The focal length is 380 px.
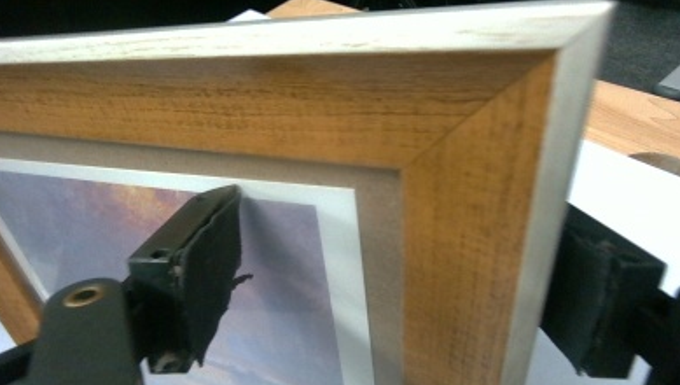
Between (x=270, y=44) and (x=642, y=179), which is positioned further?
(x=642, y=179)

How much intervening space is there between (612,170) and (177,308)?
11.35 inches

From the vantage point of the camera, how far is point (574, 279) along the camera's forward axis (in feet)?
0.238

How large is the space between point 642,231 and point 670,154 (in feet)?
0.311

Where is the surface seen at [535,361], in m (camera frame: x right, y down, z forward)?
(0.100, 0.086, 0.194)

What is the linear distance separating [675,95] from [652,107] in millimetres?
1062

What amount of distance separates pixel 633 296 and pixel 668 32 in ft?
5.510

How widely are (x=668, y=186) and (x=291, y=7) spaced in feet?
1.726

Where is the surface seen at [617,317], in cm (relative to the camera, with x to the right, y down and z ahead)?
(4.8, 2.2, 6.6)

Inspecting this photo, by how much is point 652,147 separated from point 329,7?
17.27 inches

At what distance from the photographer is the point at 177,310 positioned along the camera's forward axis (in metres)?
0.064

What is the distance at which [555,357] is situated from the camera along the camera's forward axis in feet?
0.633

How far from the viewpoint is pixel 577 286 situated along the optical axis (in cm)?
7.1

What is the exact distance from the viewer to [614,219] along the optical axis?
0.768ft

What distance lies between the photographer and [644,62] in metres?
1.207

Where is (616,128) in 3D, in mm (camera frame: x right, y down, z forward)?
(220, -51, 304)

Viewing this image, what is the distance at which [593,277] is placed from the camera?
69 mm

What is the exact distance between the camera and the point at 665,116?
302mm

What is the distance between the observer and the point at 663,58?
120.0cm
